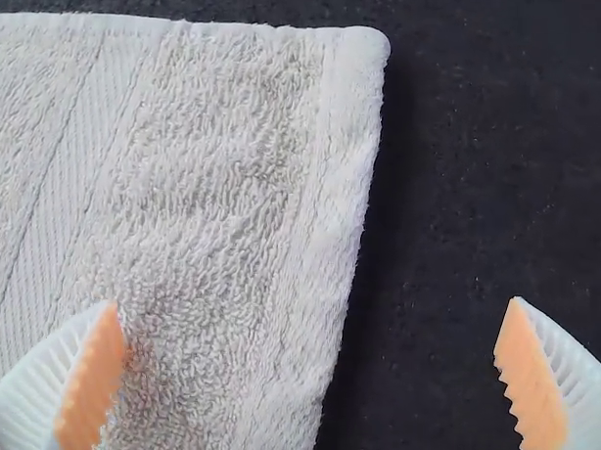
Q: distance camera the spot at pixel <380, 21>
Answer in m.
A: Approximately 0.148 meters.
Q: What is the distance between the spot at pixel <585, 71> and the spot at pixel <485, 409>, measured point to point (m)?
A: Approximately 0.107 meters.
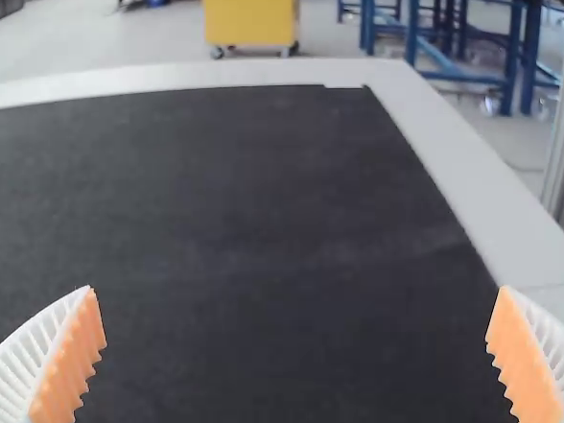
Q: distance camera the spot at pixel <264, 39>
Answer in m.
A: Approximately 3.644 meters.
Q: What is the distance between the spot at pixel <270, 38> and the spot at pixel <354, 168>, measured point to point (m)?
A: Approximately 3.256 meters.
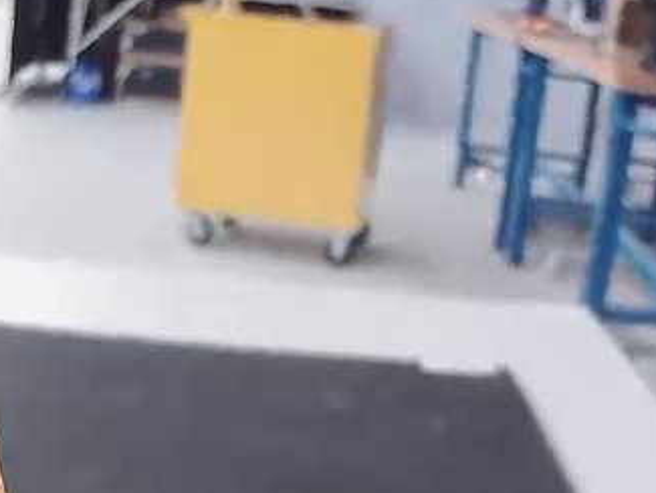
Q: distance camera the spot at pixel <172, 429>
Answer in m.
A: Approximately 0.768 meters.
Q: What is the distance between the spot at pixel <144, 65> and the spot at pixel <172, 429>, measured point to point (m)?
A: Approximately 6.061 meters.
